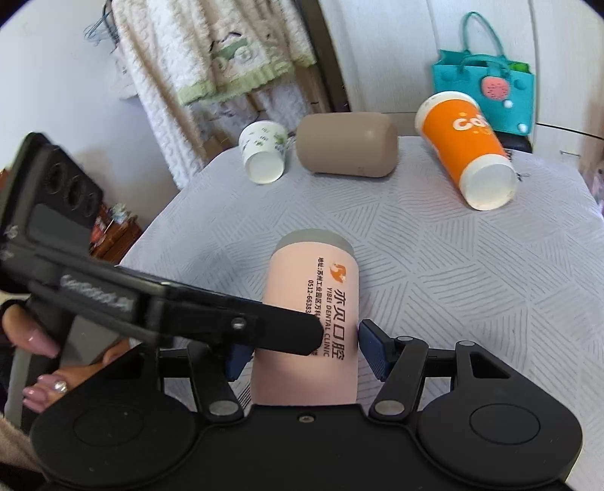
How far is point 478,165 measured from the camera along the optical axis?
202mm

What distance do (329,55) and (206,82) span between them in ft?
1.770

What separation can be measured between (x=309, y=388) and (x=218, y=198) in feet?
1.101

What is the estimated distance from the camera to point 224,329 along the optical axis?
9.5 centimetres

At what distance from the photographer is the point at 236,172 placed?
1.388 feet

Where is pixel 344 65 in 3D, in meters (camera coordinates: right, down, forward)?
(0.137, -0.687, 0.798)

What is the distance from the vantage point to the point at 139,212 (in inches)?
50.02

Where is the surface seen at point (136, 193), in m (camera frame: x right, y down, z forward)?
(-0.867, -0.359, 1.233)

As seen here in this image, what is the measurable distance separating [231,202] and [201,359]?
1.026ft

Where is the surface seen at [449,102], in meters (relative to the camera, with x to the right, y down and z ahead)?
(0.163, -0.182, 0.250)

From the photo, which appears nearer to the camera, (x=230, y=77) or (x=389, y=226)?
(x=389, y=226)

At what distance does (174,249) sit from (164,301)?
0.287 metres

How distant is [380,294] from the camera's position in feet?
0.691

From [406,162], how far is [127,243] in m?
1.049

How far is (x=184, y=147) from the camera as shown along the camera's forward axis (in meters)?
0.868

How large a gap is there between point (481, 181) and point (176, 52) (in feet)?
2.409

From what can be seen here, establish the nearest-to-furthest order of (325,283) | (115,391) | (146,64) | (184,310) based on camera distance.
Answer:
(115,391)
(184,310)
(325,283)
(146,64)

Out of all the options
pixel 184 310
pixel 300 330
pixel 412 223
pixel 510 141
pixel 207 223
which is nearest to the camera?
pixel 184 310

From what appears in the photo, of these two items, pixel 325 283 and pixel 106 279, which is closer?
pixel 106 279

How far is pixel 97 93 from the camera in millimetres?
885

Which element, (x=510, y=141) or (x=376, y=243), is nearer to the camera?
(x=376, y=243)

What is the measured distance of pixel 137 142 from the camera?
1.177m

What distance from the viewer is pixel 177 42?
1.597 feet
